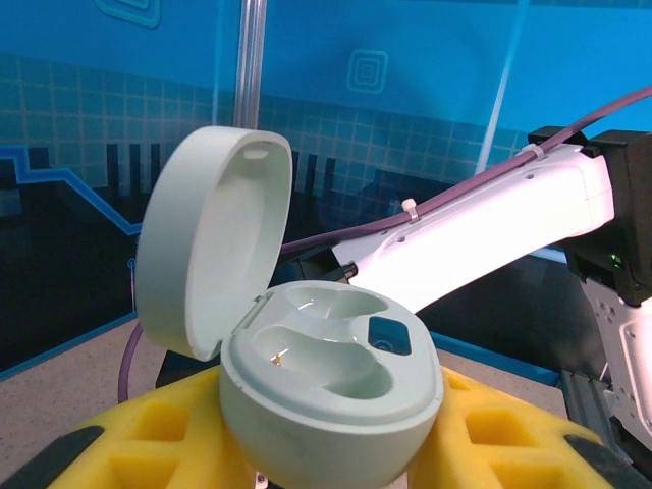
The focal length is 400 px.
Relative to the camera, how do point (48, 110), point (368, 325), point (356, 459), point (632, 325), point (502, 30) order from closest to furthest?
point (356, 459), point (368, 325), point (632, 325), point (48, 110), point (502, 30)

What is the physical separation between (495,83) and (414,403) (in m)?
0.734

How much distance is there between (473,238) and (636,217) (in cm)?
10.2

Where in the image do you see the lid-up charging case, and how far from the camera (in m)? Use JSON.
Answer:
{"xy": [326, 372], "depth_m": 0.071}

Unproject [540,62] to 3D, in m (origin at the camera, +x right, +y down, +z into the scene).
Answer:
(0.349, -0.294, 0.638)

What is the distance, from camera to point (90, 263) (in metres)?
0.631

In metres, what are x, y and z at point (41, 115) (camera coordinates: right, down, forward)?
(-0.373, -0.168, 0.513)

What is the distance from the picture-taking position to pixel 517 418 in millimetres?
65

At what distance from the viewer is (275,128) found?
85.7cm

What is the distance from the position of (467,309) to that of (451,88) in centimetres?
41.4

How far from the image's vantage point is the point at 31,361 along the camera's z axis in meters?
0.574

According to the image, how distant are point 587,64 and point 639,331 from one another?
1.627 ft

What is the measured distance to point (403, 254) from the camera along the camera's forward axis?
0.249 meters

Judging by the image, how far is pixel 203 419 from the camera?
6.3 cm

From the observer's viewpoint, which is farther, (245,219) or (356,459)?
(245,219)

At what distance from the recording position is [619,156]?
237mm

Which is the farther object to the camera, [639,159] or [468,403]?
[639,159]

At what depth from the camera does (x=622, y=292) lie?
288 millimetres
